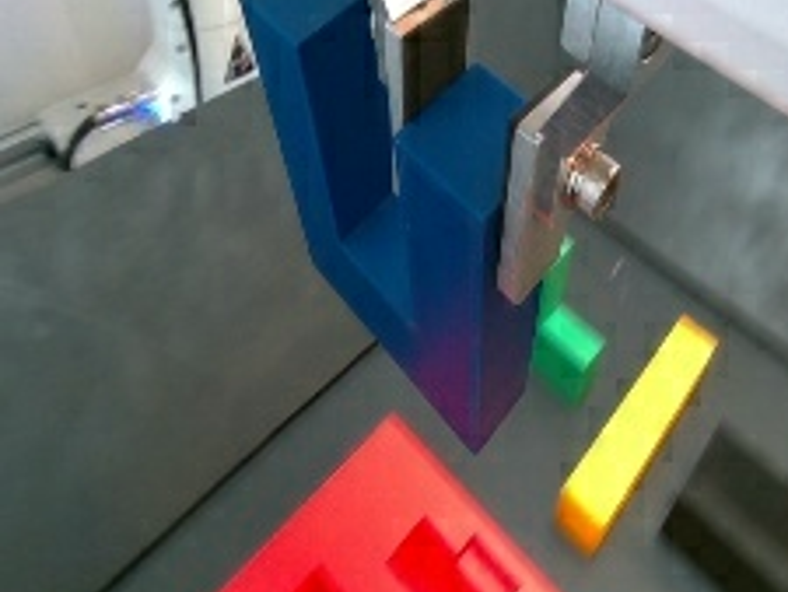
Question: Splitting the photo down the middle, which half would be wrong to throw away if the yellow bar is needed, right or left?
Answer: right

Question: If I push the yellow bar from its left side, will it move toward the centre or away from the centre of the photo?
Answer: away from the centre

